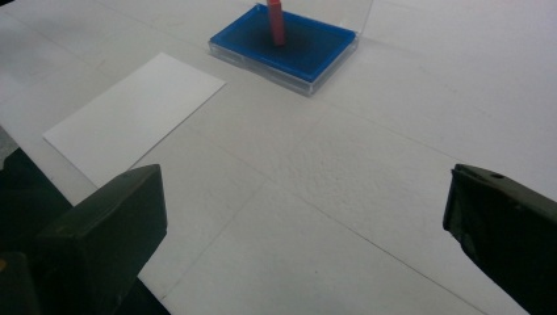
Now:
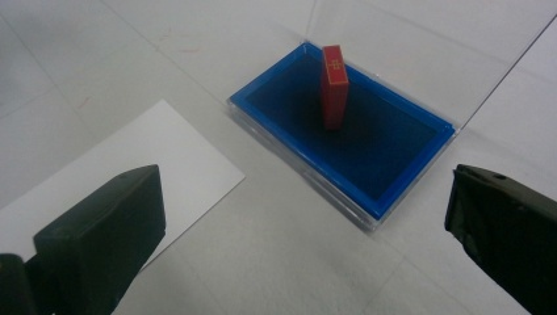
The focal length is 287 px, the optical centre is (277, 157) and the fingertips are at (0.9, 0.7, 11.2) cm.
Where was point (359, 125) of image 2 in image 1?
[296, 41]
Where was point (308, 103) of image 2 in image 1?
[262, 35]
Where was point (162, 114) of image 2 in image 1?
[162, 60]
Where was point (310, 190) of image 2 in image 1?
[270, 83]
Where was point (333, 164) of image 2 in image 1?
[282, 61]
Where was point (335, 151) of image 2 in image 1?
[282, 55]
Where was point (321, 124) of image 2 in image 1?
[272, 44]
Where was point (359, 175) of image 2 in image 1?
[298, 63]
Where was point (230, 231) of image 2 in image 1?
[220, 110]
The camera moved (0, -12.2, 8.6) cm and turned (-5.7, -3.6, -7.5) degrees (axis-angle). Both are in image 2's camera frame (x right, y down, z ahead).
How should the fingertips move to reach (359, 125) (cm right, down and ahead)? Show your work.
Match in image 1: (296, 41)
Lens distortion: small
Corrected for the turn = (296, 41) rotated by (5.7, 3.6, 7.5) degrees = (333, 10)
Shift in y = 10 − 125 = -115 px
Pixels from centre = 10 − 157 = -147 px
Depth = (focal length × move down − pixels from centre × move ahead) ÷ shift = (287 × (-12.2) − (-147) × 8.6) ÷ (-115) = (-3501.4 − (-1264.2)) ÷ (-115) = -2237.2 ÷ (-115) = 19.5 cm
Right of the camera = (x − centre x) × depth ÷ focal length = (359 − 277) × 19.5 ÷ 287 = 5.6 cm
Down from the camera = (y − centre y) × depth ÷ focal length = (125 − 157) × 19.5 ÷ 287 = -2.2 cm
From the fingertips = (right, down, depth) − fingertips = (5.6, -2.2, 19.5) − (0.9, 0.7, 11.2) = (4.7, -2.9, 8.3) cm
Between the fingers? no
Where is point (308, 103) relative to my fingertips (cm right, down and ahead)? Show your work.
Match in image 1: (262, 35)
Lens distortion: small
Corrected for the turn = (262, 35) rotated by (5.7, 3.6, 7.5) degrees = (298, 0)
Shift in y = 0 − 103 = -103 px
Pixels from centre = 0 − 157 = -157 px
Depth = (focal length × move down − pixels from centre × move ahead) ÷ shift = (287 × (-12.2) − (-157) × 8.6) ÷ (-103) = (-3501.4 − (-1350.2)) ÷ (-103) = -2151.2 ÷ (-103) = 20.9 cm
Right of the camera = (x − centre x) × depth ÷ focal length = (308 − 277) × 20.9 ÷ 287 = 2.3 cm
Down from the camera = (y − centre y) × depth ÷ focal length = (103 − 157) × 20.9 ÷ 287 = -3.9 cm
From the fingertips = (right, down, depth) − fingertips = (2.3, -3.9, 20.9) − (0.9, 0.7, 11.2) = (1.4, -4.6, 9.7) cm
Between the fingers? no
